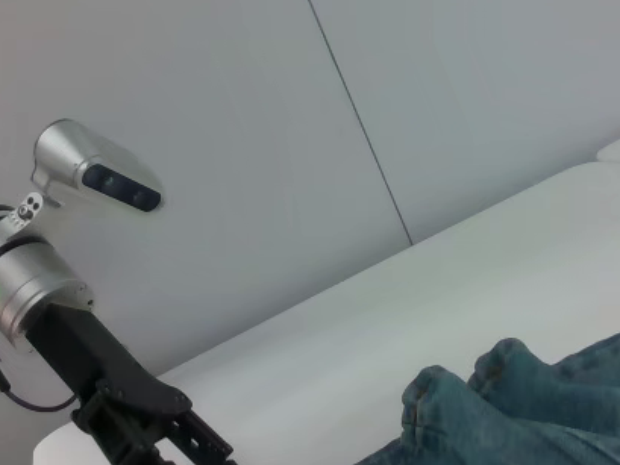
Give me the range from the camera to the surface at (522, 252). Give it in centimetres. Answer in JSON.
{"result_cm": 76.1}
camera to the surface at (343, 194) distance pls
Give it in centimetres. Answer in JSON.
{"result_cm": 90.0}
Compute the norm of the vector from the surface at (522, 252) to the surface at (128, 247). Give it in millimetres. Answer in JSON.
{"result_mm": 362}
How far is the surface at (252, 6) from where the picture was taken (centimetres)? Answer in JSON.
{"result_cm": 84.2}
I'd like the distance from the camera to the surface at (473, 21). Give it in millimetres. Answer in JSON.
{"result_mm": 891}
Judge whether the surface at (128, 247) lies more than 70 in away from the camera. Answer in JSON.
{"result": false}
